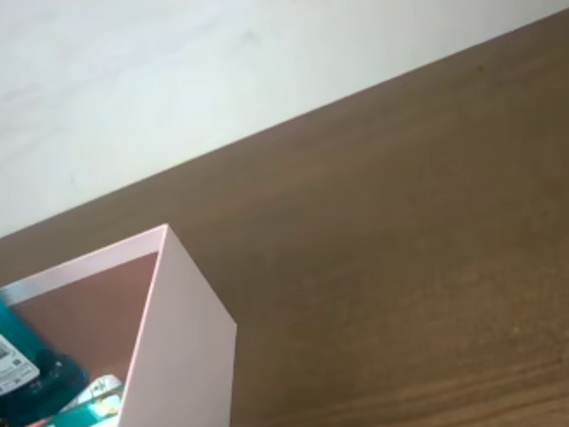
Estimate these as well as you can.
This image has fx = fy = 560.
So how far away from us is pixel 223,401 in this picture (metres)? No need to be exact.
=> 0.32 metres from the camera.
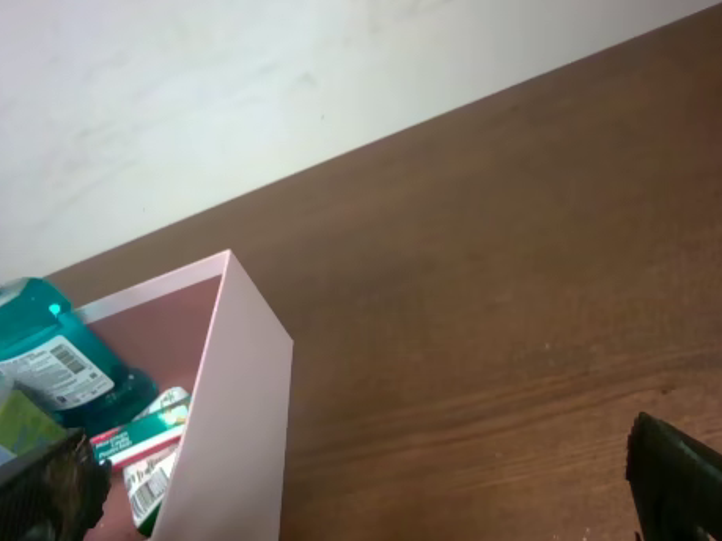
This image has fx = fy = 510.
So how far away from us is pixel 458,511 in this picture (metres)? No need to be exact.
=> 0.24 metres from the camera.
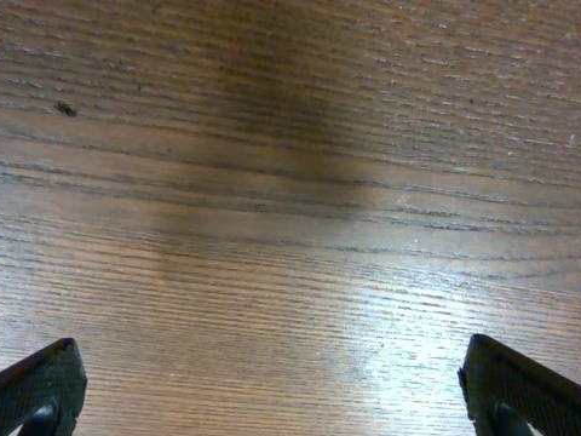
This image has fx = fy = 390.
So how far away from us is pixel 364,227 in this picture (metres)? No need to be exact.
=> 0.12 metres from the camera.
